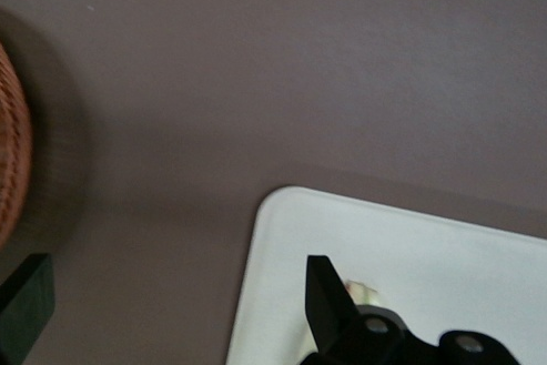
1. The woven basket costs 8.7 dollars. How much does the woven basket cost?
The woven basket costs 8.7 dollars.
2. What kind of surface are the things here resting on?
They are resting on a plain, smooth, greyish-brown surface.
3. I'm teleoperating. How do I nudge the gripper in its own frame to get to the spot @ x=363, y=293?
144 mm right, 133 mm down, 194 mm forward
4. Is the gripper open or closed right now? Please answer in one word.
Open
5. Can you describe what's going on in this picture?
A close view looks down on a plain greyish-brown surface, with dark gripper fingers reaching in from the bottom edge. A white, flat item with rounded corners sits at the lower right, with a pale object partly hidden behind one of the fingers. Part of a reddish-orange, woven-looking item shows at the left edge.
